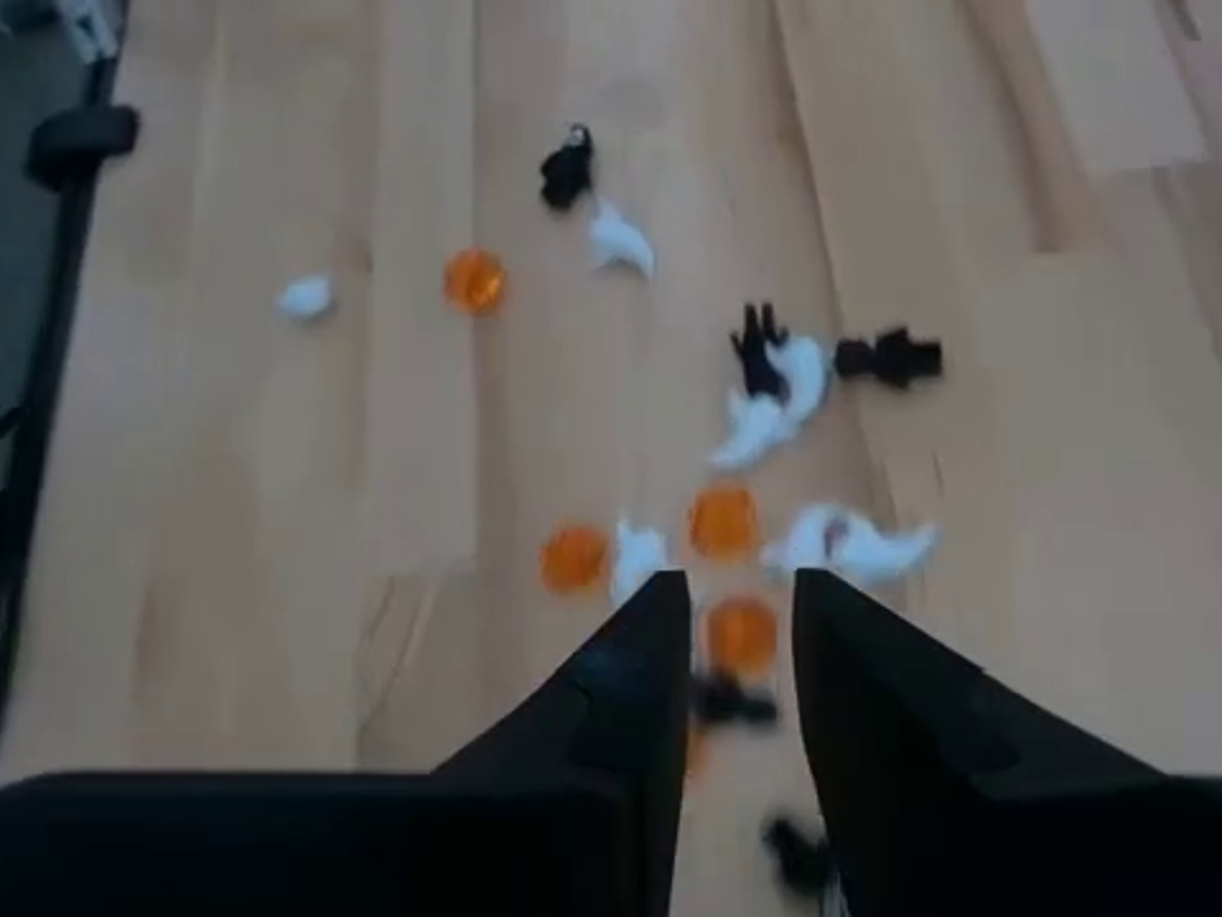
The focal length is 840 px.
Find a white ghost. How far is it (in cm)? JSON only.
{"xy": [622, 245], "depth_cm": 31.7}
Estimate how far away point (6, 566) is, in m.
0.328
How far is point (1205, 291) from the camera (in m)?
0.274
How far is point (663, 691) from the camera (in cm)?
7.8
